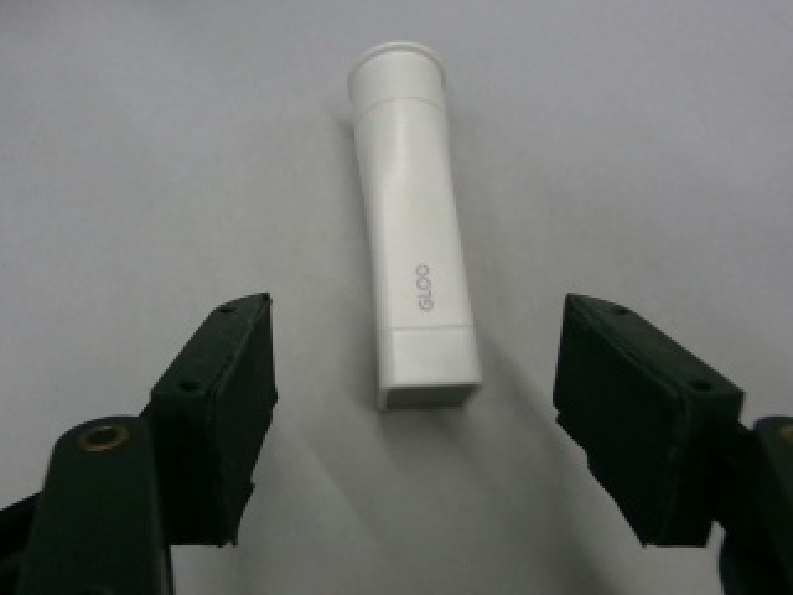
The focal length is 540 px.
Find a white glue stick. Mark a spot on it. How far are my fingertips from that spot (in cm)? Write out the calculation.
Where the fingertips would meet: at (410, 328), depth: about 11.2 cm
White glue stick: at (415, 224), depth: about 11.7 cm
Ahead = object depth - fingertip depth = 11.7 - 11.2 = 0.5 cm
Right of the fingertips: about 0.1 cm
Down from the fingertips: about -2.2 cm
Straight-line distance = sqrt(ahead^2 + right^2 + down^2) = sqrt(0.5^2 + 0.1^2 + (-2.2)^2) = 2.3 cm
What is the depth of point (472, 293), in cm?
13.2
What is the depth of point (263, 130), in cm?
15.7
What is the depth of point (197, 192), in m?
0.15
